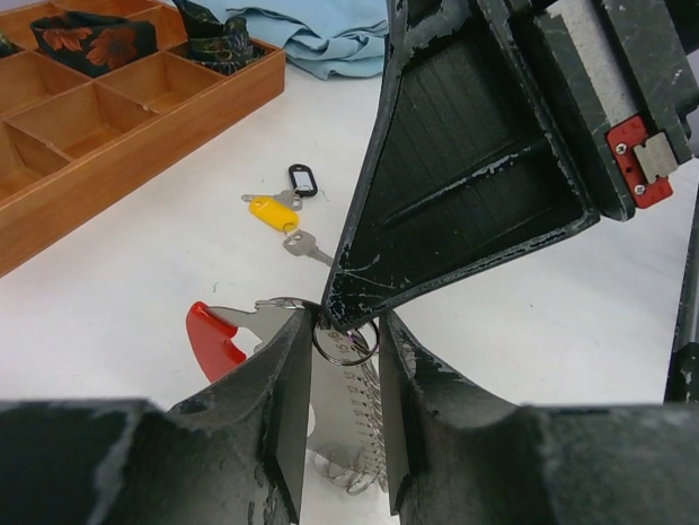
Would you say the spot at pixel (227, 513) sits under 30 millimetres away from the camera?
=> no
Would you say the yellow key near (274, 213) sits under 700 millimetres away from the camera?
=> yes
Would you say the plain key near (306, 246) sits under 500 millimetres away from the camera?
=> yes
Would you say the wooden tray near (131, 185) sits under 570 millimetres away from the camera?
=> yes
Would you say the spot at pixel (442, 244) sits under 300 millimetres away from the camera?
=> yes
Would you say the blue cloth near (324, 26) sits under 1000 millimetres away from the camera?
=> yes
